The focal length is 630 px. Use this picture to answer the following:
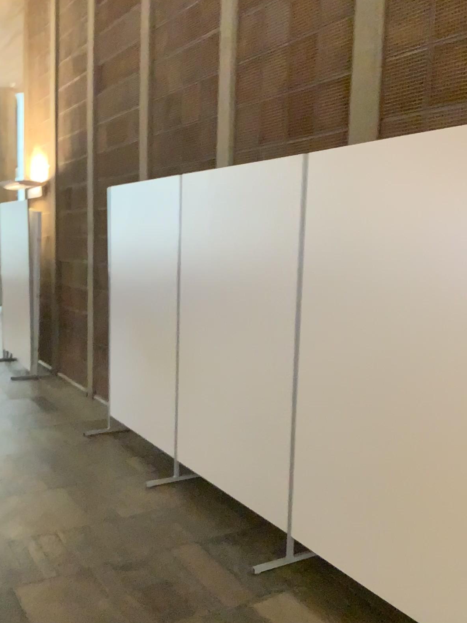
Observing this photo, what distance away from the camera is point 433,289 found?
2.23 meters

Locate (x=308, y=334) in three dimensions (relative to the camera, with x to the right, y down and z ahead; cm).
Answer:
(34, 10, 286)

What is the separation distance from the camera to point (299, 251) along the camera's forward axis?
2886 millimetres

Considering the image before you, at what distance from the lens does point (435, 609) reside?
2.25 metres

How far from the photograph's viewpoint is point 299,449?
293cm

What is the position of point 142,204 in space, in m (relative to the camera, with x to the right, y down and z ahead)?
(-0.63, -0.75, 4.44)

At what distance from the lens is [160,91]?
15.3 feet

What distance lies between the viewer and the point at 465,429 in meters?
2.11

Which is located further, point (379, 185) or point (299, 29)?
point (299, 29)

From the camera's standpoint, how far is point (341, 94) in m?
2.99

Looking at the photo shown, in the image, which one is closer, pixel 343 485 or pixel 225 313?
pixel 343 485

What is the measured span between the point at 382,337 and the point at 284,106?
1540 mm

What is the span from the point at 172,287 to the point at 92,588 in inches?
74.1

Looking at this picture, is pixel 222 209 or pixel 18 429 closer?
pixel 222 209

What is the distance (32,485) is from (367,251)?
259cm

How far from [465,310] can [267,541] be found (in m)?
1.69

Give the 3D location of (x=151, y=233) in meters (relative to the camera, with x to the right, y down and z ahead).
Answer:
(-0.55, -0.52, 4.31)

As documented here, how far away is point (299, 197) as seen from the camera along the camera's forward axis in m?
2.88

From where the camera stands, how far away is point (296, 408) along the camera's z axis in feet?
9.66

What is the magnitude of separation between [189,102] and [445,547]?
327 centimetres

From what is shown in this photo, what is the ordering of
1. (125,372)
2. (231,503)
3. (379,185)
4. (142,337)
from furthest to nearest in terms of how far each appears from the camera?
(125,372) > (142,337) > (231,503) > (379,185)

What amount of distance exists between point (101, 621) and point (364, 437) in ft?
4.20

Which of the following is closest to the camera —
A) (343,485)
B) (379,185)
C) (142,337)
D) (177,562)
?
(379,185)
